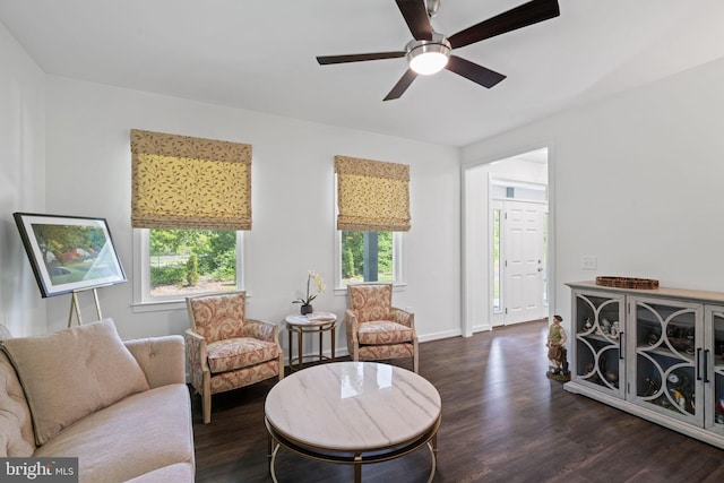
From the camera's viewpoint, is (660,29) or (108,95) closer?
(660,29)

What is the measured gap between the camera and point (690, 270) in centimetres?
260

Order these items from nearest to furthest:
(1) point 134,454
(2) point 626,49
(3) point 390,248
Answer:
(1) point 134,454 < (2) point 626,49 < (3) point 390,248

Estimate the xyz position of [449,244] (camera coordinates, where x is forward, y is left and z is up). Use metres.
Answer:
(4.73, -1.27, -0.05)

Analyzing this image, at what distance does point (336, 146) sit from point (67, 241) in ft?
8.72

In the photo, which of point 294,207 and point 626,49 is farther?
point 294,207

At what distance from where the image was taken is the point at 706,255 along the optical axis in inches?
99.3

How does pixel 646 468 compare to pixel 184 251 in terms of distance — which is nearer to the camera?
pixel 646 468

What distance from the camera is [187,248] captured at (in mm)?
3248

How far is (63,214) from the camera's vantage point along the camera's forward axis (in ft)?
9.04

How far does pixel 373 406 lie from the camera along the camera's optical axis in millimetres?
1752

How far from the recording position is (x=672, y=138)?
271 cm

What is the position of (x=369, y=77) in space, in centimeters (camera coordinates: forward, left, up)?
(273, -6, 137)

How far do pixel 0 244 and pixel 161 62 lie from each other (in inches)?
65.4

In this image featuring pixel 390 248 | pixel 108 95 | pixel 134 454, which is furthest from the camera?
pixel 390 248

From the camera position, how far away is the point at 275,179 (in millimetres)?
3574

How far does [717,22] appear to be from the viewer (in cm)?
205

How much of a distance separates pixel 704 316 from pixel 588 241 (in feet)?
3.82

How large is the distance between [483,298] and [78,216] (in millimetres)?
4969

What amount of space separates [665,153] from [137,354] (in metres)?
4.25

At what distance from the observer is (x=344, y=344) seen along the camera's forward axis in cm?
393

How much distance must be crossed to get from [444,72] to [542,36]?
0.72 m

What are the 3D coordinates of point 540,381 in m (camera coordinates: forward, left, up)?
(3.17, -1.72, -1.36)
